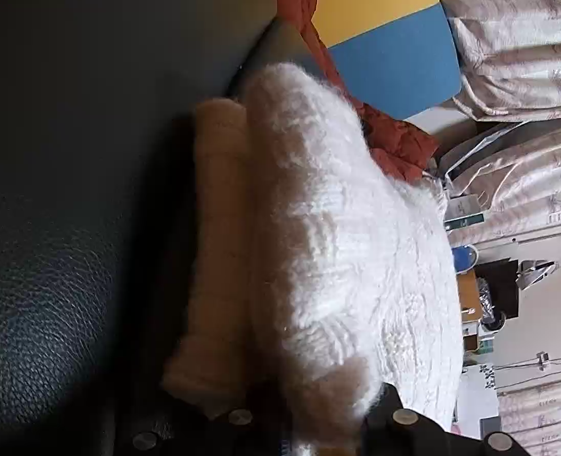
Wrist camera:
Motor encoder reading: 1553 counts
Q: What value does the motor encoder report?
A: 1553 counts
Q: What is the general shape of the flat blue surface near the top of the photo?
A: Roughly rectangular
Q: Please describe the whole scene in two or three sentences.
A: Folded knitted items, one white and fluffy and one tan, are in the centre of the view beside a black, leather-like surface. Dark gripper parts with round fasteners are visible along the bottom edge. The background contains a reddish-brown fabric, a blue and yellow surface, pale patterned curtains and assorted household clutter.
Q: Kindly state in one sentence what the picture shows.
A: The picture shows folded knitted fabric close to a gripper, next to a black leather-like surface in a cluttered room.
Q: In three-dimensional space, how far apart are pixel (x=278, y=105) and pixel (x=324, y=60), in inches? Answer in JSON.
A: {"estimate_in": 21.6}
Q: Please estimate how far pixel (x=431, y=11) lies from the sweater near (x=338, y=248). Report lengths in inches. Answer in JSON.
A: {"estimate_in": 41.6}
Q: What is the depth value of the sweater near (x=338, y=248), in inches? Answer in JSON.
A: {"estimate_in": 4.2}
